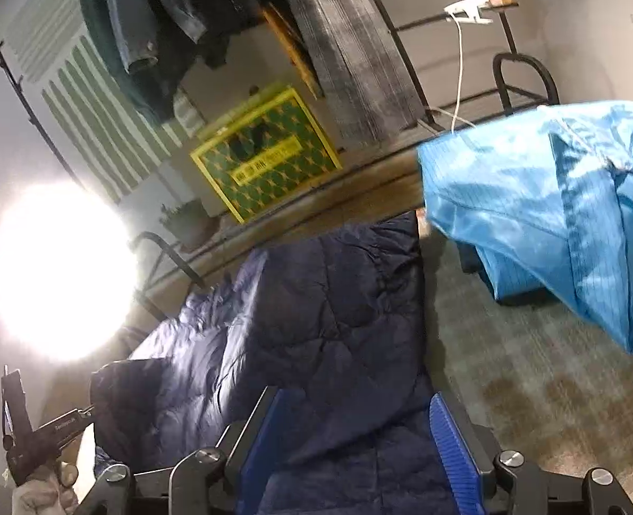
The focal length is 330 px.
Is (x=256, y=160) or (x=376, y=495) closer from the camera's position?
(x=376, y=495)

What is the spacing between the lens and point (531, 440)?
16.5 centimetres

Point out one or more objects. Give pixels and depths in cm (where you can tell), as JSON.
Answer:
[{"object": "bright ring light", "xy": [58, 272]}, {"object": "light blue garment", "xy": [589, 215], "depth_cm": 17.0}, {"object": "yellow-green box", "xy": [266, 156], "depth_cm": 84.8}, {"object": "checked bed cover", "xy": [616, 416], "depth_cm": 13.6}]

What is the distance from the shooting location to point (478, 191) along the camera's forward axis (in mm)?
243

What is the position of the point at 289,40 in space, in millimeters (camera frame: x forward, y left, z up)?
(667, 79, 530)

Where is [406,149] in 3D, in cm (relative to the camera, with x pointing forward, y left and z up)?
(87.1, -24.6, 31.1)

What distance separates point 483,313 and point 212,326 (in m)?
0.351

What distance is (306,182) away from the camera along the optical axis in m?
0.898

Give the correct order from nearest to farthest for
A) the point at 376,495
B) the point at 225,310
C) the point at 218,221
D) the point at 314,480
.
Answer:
the point at 376,495
the point at 314,480
the point at 225,310
the point at 218,221

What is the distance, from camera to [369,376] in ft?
0.833

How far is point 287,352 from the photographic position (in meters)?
0.321

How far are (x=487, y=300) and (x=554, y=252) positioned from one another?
10.2cm

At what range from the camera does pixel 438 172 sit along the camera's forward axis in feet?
0.953

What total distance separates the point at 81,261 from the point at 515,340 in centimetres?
79.6

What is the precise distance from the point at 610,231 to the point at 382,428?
222 mm

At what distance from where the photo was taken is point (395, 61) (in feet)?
2.200

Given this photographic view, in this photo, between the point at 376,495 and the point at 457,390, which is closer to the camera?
the point at 376,495

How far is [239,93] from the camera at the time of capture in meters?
0.914
